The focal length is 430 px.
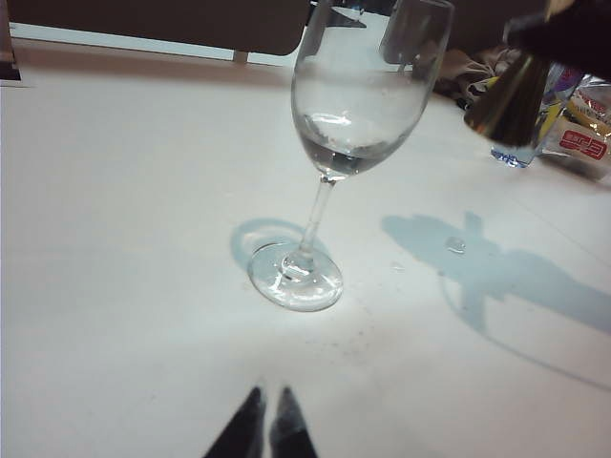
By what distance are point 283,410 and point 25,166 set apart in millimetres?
281

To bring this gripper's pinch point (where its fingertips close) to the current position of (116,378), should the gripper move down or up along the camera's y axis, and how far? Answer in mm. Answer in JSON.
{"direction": "down", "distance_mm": 39}

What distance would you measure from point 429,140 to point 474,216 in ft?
0.673

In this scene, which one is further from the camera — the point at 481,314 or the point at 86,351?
the point at 481,314

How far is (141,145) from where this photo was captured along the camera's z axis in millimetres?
421

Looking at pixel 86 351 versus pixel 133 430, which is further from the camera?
pixel 86 351

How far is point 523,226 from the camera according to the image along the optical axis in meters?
0.510

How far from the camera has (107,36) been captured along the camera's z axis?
1.940 feet

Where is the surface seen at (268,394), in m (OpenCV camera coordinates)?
(-0.025, 0.092, 0.243)

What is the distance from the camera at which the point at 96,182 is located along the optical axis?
355mm

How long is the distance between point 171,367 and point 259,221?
0.524ft

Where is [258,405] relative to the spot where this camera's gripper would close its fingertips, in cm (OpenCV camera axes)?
(-2.1, 5.7, 14.2)

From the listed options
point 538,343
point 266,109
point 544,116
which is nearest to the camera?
point 538,343

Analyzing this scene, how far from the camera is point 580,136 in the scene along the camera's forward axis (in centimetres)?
70.4

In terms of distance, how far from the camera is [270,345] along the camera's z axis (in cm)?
27.1

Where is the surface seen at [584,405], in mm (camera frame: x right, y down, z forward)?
(190, 123, 304)

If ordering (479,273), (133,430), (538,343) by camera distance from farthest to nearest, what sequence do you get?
(479,273) > (538,343) > (133,430)

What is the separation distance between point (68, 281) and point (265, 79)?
0.497m

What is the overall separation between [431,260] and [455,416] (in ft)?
0.527

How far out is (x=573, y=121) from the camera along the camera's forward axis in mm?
708

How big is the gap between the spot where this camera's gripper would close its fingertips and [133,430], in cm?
14.9

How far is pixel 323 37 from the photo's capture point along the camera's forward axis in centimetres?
21.8

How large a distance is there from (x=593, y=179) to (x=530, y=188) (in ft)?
0.631

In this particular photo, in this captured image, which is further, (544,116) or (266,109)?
(544,116)

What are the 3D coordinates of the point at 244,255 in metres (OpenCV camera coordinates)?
(-0.053, 0.019, 0.333)

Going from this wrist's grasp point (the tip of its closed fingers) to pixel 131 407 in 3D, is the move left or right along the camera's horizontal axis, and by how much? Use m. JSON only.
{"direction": "left", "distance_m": 0.082}

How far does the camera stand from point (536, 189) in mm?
617
